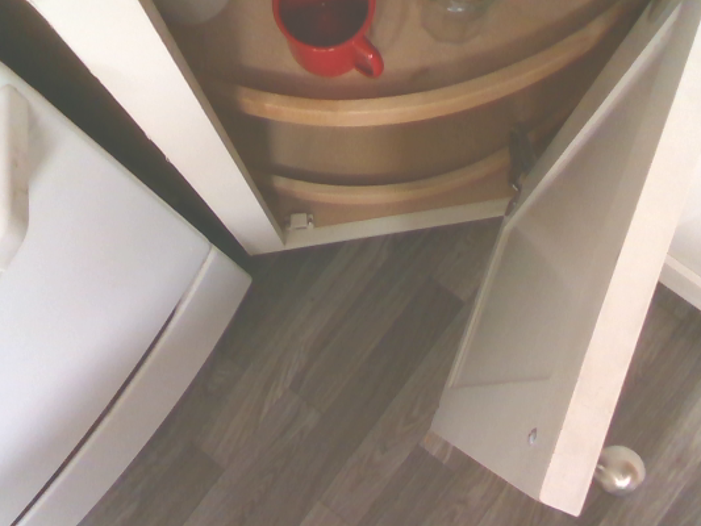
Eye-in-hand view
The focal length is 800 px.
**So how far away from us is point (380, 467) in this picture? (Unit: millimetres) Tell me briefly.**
I'd say 1120 mm.

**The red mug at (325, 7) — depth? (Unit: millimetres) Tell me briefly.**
Somewhere near 758 mm.

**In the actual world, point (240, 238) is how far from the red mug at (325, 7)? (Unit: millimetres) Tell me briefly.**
Estimated: 336 mm.

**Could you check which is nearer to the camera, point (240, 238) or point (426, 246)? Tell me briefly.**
It's point (240, 238).

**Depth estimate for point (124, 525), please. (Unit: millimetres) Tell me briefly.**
Looks like 1118 mm.

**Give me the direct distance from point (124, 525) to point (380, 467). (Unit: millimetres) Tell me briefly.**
364 mm or so.

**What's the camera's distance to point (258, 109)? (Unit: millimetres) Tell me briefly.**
It's roughly 746 mm from the lens.

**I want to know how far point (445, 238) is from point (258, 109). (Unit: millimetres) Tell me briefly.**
Close to 491 mm.

